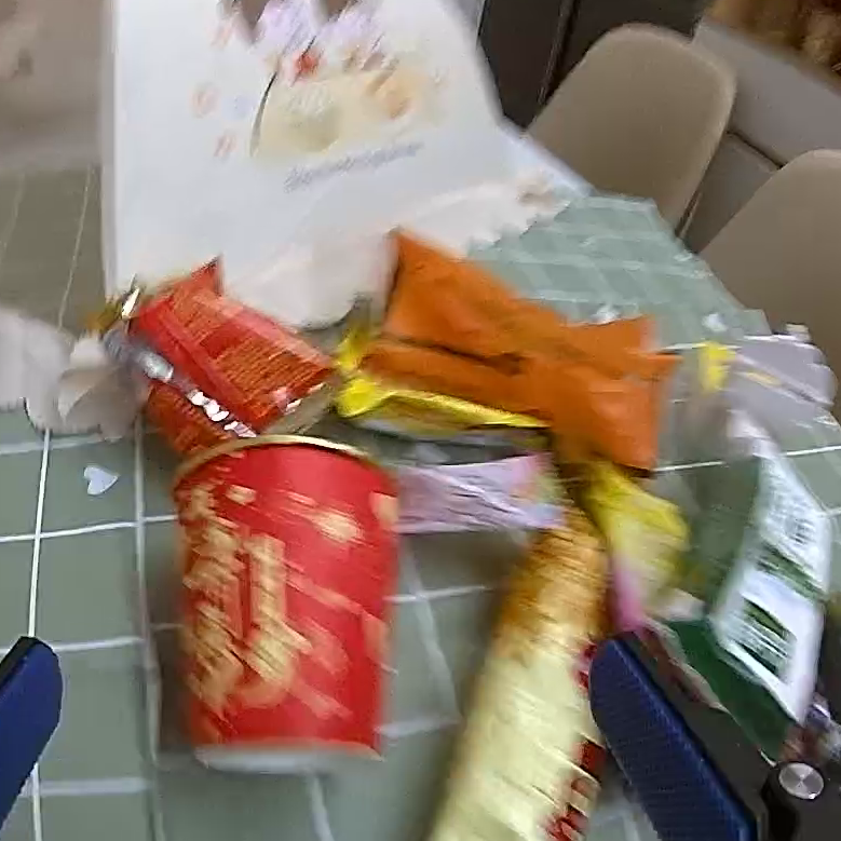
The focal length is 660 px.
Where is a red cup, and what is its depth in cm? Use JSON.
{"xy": [284, 519], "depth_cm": 17.4}
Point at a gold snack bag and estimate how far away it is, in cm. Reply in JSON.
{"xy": [524, 777], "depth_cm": 16.6}
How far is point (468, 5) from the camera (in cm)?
159.1
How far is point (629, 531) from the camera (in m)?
0.231
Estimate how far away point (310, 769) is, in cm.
18.9
